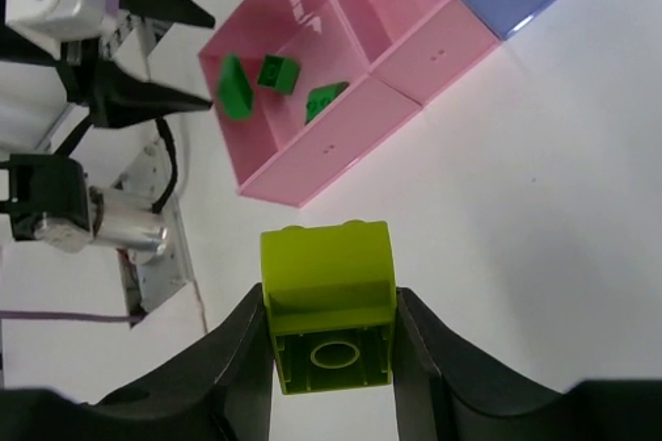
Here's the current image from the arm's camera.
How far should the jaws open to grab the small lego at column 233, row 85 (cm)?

2.9 cm

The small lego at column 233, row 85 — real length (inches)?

2.1 in

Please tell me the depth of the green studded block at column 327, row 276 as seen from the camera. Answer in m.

0.122 m

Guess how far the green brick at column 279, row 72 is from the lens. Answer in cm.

48.1 cm

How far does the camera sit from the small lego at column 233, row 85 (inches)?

17.9 in

